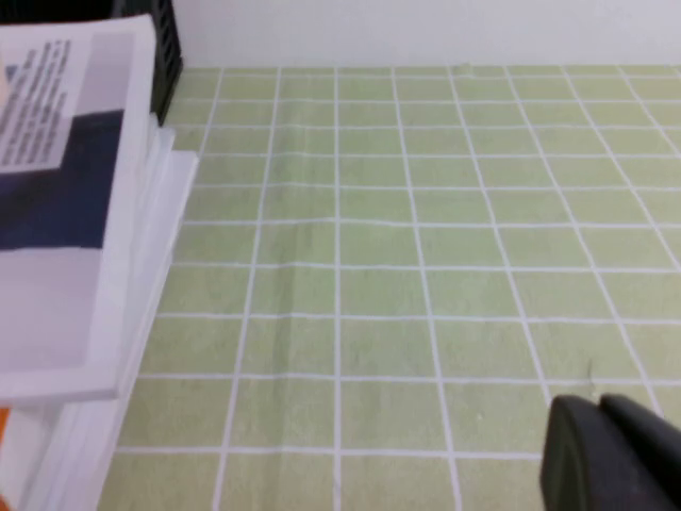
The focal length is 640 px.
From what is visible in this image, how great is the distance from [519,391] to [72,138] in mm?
222

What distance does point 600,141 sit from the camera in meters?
0.465

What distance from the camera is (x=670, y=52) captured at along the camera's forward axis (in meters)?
0.556

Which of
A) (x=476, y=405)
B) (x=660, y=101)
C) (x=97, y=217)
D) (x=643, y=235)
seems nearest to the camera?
(x=97, y=217)

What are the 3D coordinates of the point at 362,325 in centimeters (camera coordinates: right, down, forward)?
(1.5, 3.2, 32.7)

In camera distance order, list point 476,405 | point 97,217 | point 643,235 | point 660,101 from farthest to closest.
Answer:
point 660,101 → point 643,235 → point 476,405 → point 97,217

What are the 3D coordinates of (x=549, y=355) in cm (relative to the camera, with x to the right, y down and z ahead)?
(10.7, 4.5, 31.9)

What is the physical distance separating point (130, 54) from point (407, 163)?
205 millimetres

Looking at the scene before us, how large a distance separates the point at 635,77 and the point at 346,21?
9.65 inches

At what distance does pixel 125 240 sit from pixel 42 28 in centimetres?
14.4

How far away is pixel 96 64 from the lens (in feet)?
0.911

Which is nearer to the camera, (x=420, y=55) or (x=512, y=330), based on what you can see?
(x=512, y=330)

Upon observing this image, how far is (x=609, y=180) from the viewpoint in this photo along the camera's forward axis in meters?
0.429

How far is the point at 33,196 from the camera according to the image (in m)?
0.222

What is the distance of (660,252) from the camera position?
37.9 cm

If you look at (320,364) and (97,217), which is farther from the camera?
(320,364)

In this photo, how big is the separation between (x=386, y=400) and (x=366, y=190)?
6.31 inches

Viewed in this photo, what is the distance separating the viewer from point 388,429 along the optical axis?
0.283m

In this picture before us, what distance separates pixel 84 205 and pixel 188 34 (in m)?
0.340

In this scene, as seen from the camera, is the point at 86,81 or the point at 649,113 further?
the point at 649,113

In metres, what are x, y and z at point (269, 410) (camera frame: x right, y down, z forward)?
(-0.028, 0.066, 0.288)

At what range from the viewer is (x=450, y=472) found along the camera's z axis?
0.270 metres

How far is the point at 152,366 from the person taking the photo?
30.2 centimetres
